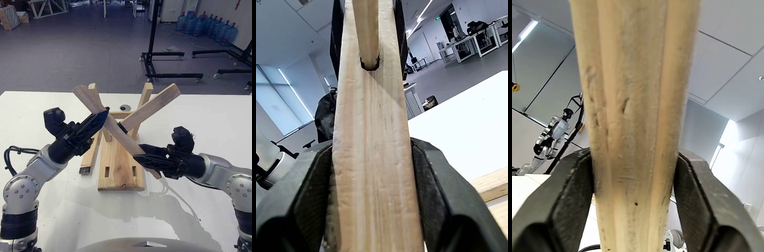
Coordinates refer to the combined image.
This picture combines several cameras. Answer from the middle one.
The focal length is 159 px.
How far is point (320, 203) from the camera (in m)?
0.068
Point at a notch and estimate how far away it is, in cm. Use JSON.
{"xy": [366, 63], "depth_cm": 9.4}
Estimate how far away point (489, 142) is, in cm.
35.5
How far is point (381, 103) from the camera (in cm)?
8.8
